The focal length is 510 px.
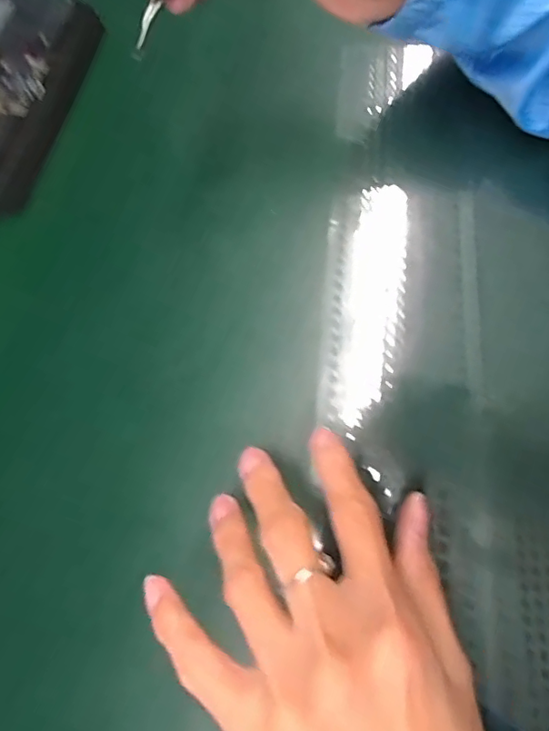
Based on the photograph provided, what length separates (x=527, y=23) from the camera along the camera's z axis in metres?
0.181

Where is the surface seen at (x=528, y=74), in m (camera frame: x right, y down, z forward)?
(0.127, -0.145, 0.208)

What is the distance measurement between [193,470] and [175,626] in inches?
15.29

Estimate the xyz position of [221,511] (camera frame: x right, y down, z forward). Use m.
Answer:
(-0.017, 0.051, 0.228)

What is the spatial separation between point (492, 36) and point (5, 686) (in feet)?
1.726

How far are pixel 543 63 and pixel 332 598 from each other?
242 millimetres

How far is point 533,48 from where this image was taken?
0.646 ft

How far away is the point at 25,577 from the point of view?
19.34 inches

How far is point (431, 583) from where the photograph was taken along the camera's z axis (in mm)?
195

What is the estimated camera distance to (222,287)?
1.824ft

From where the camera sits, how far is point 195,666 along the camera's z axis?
7.67 inches

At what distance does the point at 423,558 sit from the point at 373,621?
3.7 centimetres

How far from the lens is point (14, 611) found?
48.1 centimetres

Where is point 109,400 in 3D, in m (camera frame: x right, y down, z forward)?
(-0.146, 0.018, 0.537)

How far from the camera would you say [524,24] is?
182 millimetres

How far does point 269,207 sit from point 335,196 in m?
0.073

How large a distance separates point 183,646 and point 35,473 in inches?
13.72

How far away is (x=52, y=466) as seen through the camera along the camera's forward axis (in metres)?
0.514

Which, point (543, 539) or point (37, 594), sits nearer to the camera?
point (543, 539)
